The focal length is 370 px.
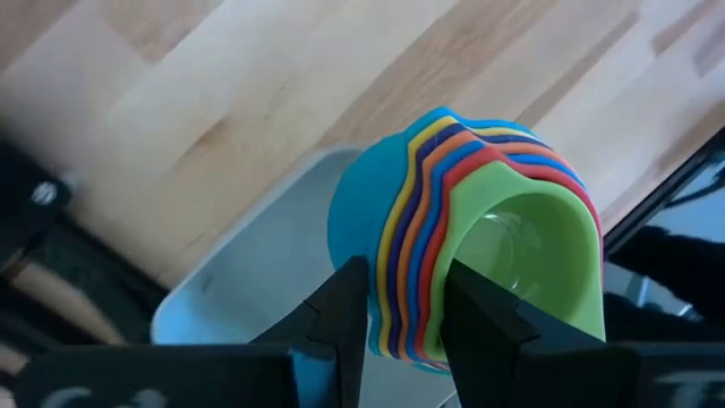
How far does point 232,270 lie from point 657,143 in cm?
32.9

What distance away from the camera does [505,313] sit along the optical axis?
6.9cm

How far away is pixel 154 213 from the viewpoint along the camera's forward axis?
0.688 ft

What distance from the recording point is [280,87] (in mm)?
208

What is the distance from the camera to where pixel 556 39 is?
0.790 feet

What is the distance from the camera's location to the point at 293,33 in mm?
202

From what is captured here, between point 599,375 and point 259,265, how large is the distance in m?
0.214

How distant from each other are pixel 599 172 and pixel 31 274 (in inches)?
15.01

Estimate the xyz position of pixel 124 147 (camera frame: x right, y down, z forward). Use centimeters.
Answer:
(-13.1, -3.3, 19.8)

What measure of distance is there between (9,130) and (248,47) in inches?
5.02

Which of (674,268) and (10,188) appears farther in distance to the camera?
(674,268)

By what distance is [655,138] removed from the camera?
0.927 ft

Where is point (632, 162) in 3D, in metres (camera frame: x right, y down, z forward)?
(0.208, -0.035, 0.283)

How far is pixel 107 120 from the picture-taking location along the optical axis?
192mm

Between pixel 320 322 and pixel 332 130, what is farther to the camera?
pixel 332 130

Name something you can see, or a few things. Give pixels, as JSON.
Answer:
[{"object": "measuring cups", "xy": [487, 215]}]

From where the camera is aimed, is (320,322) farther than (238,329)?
No

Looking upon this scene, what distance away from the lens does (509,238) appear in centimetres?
12.9
